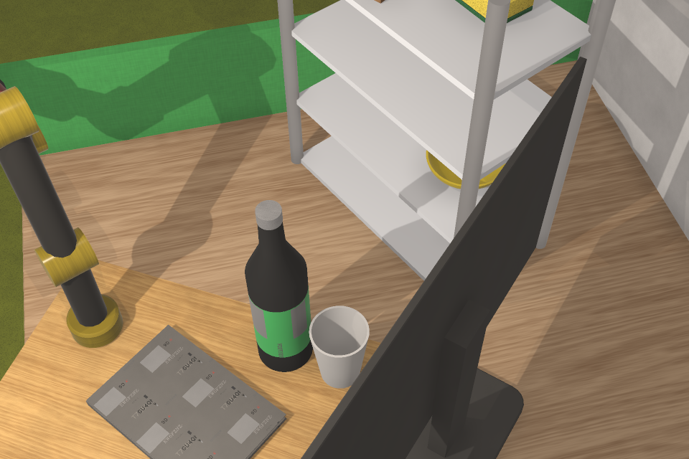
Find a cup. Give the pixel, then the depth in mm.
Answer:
(339,340), 1172 mm

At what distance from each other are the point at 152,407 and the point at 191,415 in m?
0.054

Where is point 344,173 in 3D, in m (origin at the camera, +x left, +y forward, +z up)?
(0.001, 1.392, 0.089)

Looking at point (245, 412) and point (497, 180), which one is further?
point (245, 412)

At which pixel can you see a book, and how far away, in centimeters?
(184, 404), 113.9 centimeters

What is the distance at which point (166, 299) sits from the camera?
4.123 feet

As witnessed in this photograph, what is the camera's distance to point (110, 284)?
127.4 centimetres

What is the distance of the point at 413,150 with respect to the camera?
48.88 inches

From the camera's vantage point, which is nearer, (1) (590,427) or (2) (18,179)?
(2) (18,179)

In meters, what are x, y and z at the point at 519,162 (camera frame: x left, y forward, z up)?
(-0.172, 0.851, 0.066)

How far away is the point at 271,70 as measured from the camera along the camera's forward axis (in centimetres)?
141.5

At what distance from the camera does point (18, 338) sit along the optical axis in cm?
209.9

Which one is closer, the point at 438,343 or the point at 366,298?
the point at 438,343

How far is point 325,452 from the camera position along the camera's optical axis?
67.6 cm

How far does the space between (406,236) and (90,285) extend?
1.530 feet

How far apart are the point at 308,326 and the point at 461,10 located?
0.443 metres

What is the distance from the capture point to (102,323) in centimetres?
119.1

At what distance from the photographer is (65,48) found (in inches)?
108.55

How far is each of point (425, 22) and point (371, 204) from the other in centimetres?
40.2
